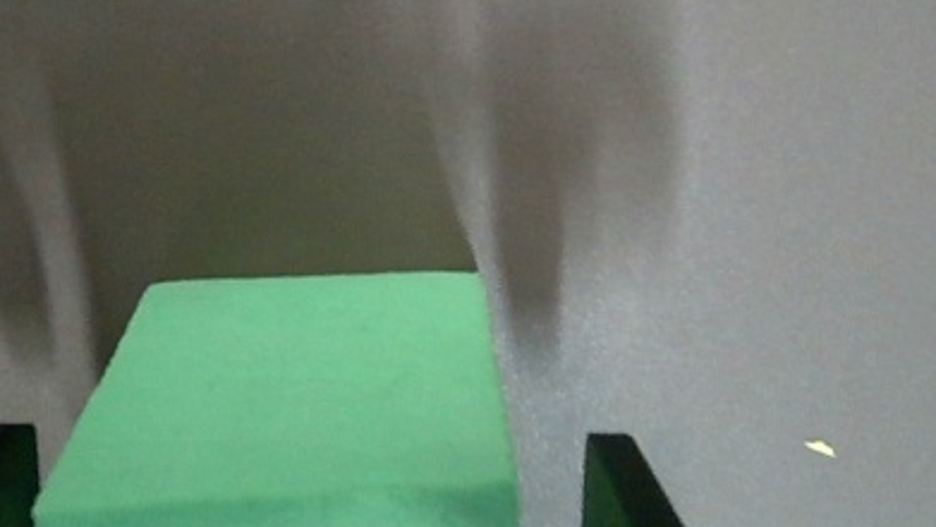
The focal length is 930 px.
the green block less than 0.028 m from the end effector fingertips
[A] No
[B] Yes
A
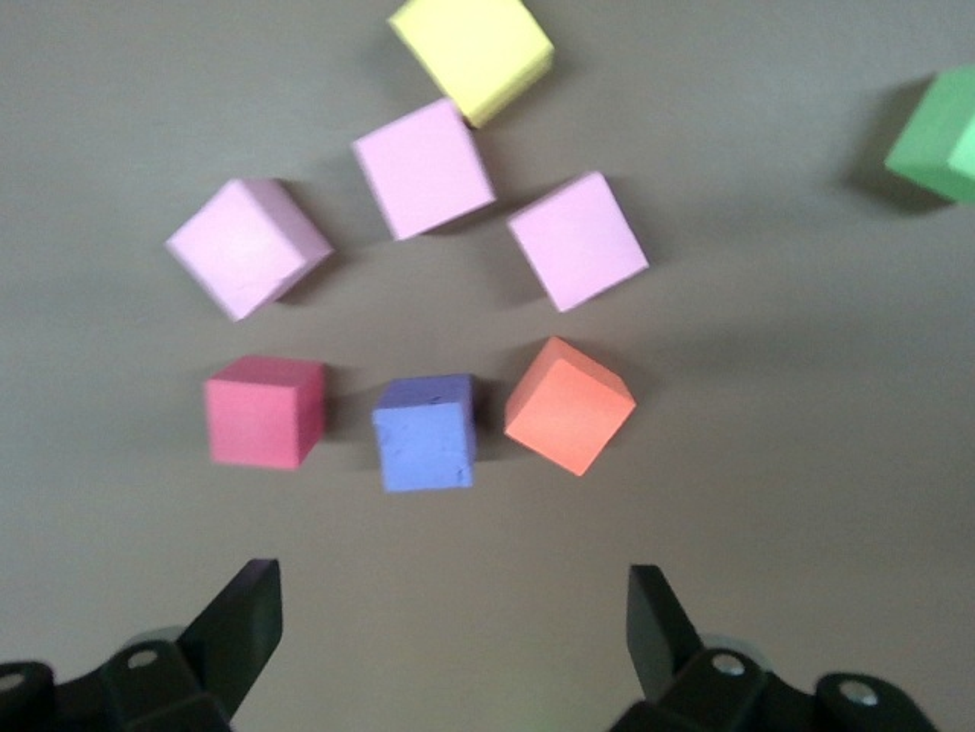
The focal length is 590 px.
the purple block at (573, 235) less than 0.1 m from the end effector fingertips
[A] No
[B] Yes
A
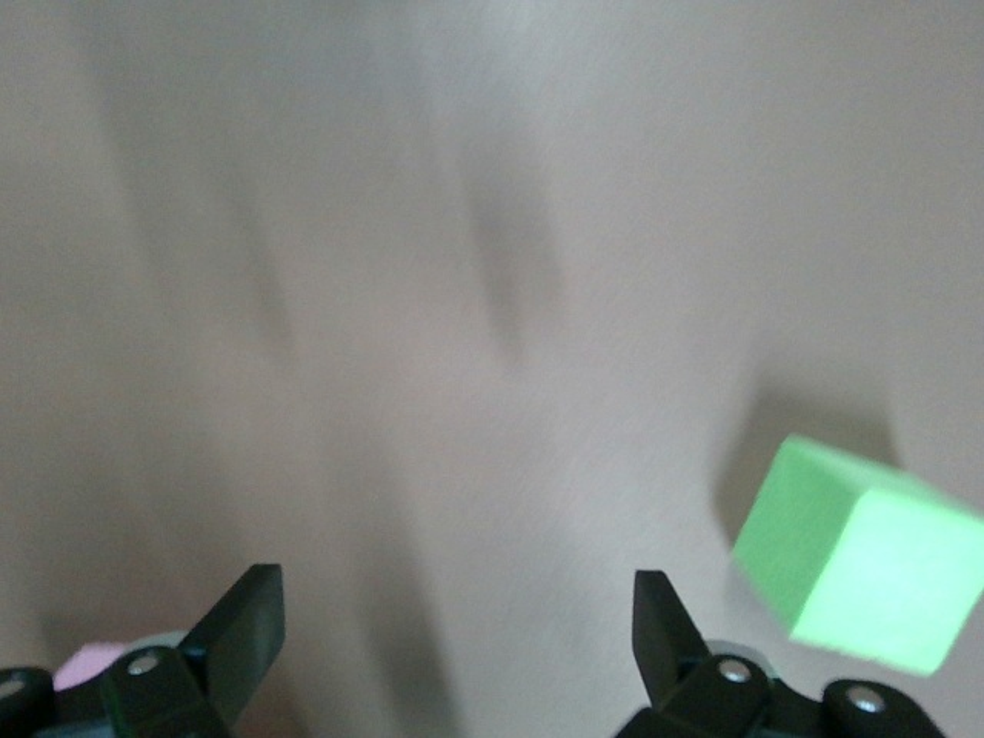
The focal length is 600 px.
the green block less than 0.1 m from the end effector fingertips
[A] No
[B] Yes
A
